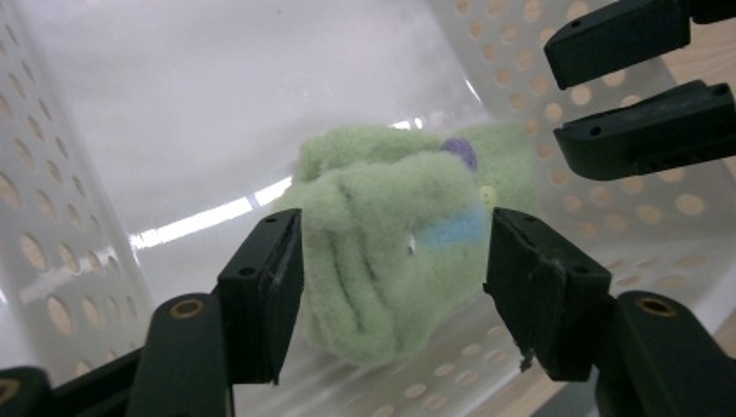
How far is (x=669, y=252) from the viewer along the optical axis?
15.5 cm

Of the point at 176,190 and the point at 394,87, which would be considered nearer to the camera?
the point at 176,190

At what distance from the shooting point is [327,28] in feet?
0.647

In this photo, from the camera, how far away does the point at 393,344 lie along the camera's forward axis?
123 millimetres

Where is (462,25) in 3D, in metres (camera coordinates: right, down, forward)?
(0.053, -0.102, 0.209)

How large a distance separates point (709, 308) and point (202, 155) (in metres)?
0.194

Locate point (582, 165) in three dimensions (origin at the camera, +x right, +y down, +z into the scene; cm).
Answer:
(6.8, -1.4, 11.9)

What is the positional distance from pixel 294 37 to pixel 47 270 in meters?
0.149

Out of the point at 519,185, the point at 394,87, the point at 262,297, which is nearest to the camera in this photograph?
the point at 262,297

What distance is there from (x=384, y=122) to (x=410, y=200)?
84 millimetres

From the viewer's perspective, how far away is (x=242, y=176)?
0.546ft

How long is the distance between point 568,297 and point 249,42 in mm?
178

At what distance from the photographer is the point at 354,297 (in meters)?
0.120

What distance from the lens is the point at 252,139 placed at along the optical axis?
172mm

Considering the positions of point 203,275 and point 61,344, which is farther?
point 203,275

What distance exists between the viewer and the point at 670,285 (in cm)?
12.9

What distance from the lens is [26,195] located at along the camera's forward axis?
3.65 inches
